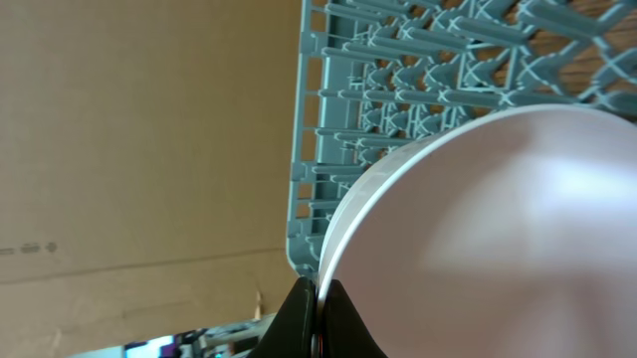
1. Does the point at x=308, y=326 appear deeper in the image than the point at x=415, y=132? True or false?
False
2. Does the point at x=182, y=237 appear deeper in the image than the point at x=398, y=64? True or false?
True
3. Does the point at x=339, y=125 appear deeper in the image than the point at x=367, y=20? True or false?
True
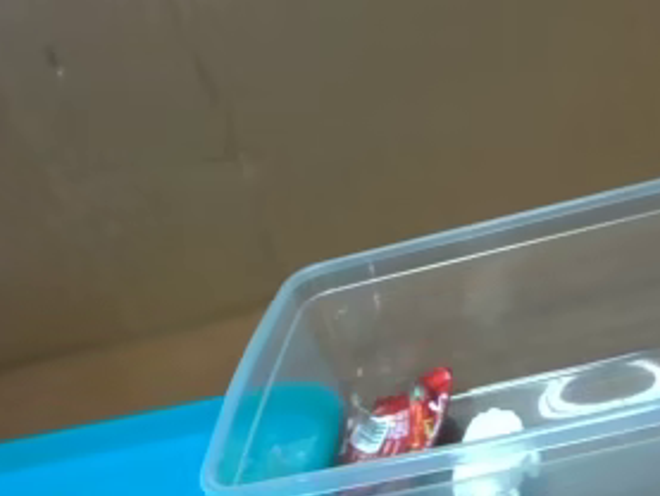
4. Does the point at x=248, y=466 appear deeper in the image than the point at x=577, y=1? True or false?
False
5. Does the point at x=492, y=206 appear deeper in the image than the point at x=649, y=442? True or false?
True
